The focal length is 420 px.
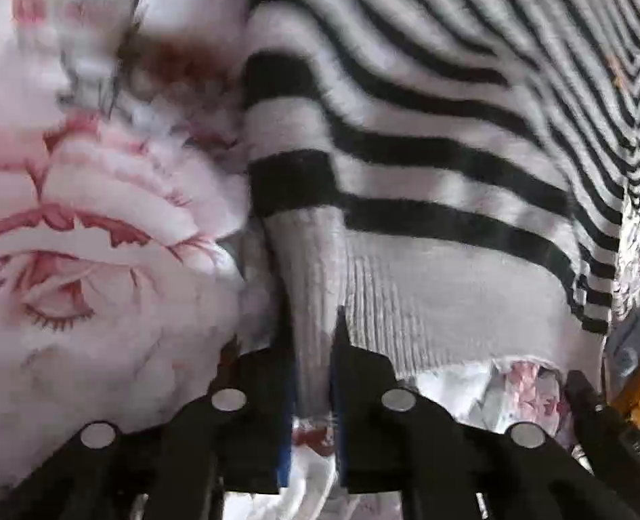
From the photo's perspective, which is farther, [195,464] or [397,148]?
[397,148]

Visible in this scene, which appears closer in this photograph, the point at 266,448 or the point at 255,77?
the point at 266,448

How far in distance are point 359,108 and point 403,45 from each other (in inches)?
1.27

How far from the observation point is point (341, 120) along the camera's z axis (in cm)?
11.9

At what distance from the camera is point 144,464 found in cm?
6.0

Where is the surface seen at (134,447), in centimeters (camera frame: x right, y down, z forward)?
(-3.2, 3.3, 6.3)

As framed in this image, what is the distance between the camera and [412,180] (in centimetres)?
13.5

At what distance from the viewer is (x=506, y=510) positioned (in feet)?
0.17

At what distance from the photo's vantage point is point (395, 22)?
0.12 metres

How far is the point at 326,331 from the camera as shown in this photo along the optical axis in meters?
0.10

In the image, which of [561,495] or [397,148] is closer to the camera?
[561,495]

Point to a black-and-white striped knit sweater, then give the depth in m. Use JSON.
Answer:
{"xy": [415, 78], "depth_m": 0.135}

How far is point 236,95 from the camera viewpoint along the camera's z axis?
0.323 feet

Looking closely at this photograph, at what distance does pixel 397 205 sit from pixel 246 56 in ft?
0.22

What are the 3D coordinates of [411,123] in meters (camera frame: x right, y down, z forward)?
(0.031, -0.046, 0.135)

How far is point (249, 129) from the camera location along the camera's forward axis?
0.10 m

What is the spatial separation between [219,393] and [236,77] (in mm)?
75

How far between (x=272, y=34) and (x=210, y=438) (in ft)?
0.31
